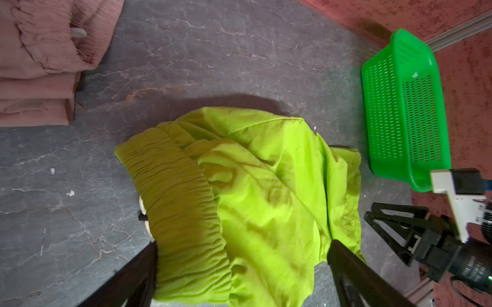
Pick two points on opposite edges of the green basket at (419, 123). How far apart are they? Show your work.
True size ≈ 35.1 cm
Edges: (397, 30), (413, 189)
Size in pixels = √((413 - 397)² + (189 - 30)²) = 160 px
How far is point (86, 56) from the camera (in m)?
0.20
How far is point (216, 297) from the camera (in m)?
0.10
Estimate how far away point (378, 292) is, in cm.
6.2
